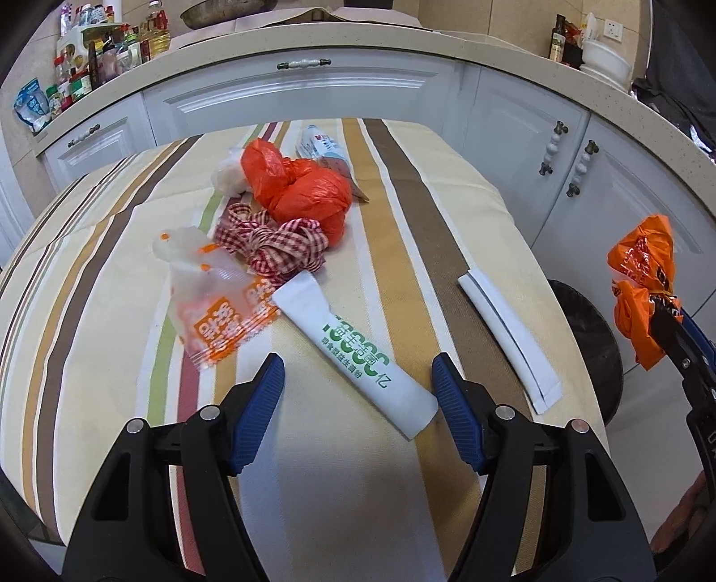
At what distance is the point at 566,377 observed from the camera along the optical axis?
118 millimetres

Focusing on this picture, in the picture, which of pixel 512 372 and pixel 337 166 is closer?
pixel 512 372

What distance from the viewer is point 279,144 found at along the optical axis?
28.8cm

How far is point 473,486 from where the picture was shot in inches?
3.46

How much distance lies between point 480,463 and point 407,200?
0.634 feet

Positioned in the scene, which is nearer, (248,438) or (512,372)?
(248,438)

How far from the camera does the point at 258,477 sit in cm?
8.9

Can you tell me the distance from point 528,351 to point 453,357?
0.04 meters

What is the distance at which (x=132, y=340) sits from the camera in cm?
12.2

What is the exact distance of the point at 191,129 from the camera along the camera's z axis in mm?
488

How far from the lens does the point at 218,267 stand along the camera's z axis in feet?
0.38

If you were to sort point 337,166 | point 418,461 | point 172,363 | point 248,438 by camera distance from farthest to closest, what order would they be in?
1. point 337,166
2. point 172,363
3. point 418,461
4. point 248,438

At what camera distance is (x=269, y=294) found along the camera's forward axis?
136 mm

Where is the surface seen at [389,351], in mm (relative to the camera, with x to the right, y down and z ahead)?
(14, 30, 130)

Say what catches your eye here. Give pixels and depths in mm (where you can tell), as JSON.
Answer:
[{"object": "red checked ribbon", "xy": [277, 246], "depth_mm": 126}, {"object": "flat white sachet", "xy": [507, 340], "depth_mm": 128}, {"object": "striped cloth", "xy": [90, 335]}, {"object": "crumpled white wad", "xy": [228, 175], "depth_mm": 177}, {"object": "knotted red bag", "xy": [300, 188], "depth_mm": 148}, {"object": "small blue-and-white packet", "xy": [320, 143], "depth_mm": 219}]

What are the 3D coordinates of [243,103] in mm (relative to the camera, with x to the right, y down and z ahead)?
(-263, -424, 484)

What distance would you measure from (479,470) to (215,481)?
7.0 cm

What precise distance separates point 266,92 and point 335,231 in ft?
1.83
